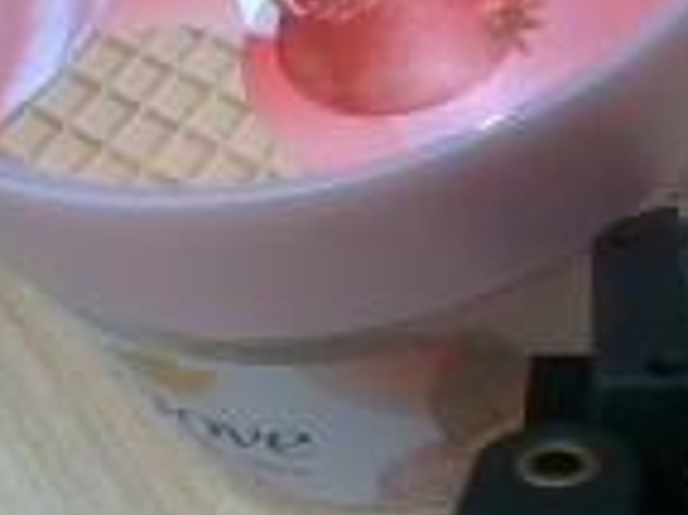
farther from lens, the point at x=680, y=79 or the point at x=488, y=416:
point at x=488, y=416
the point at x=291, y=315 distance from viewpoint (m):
0.10
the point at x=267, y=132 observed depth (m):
0.09
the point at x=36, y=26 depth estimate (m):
0.11
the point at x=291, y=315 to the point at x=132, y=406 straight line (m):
0.07
